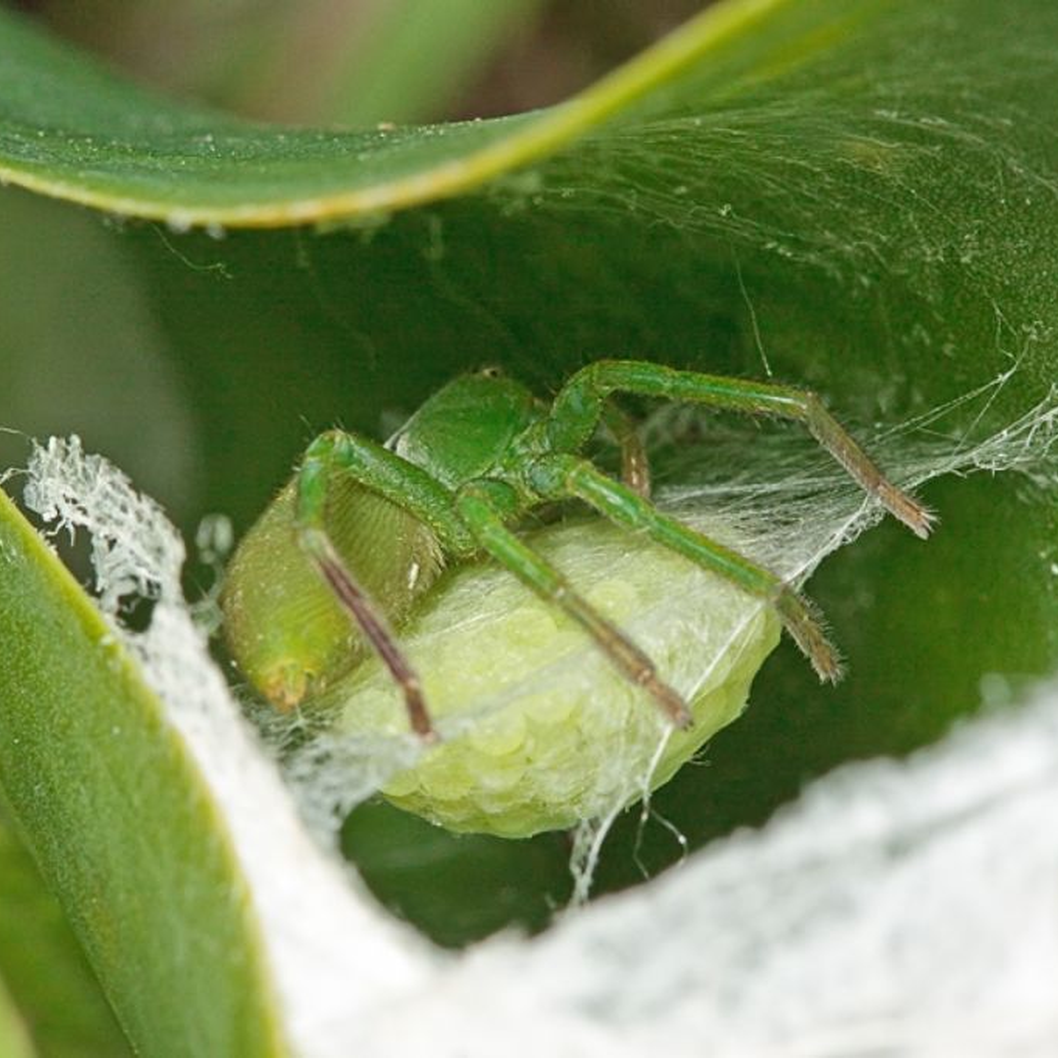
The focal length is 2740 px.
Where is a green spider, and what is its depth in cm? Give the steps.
Position in the image: (475, 509)
Endpoints: (227, 580), (857, 447)
Size in pixels = √((857 − 227)² + (580 − 447)²) = 644 px
Physical size ≈ 2.1 cm
Distance from the camera = focal length × physical size ÷ size in pixels = 2740 × 2.1 ÷ 644 = 8.9 cm
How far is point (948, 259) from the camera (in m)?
0.086
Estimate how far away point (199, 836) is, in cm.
7.3
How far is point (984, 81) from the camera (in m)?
0.076
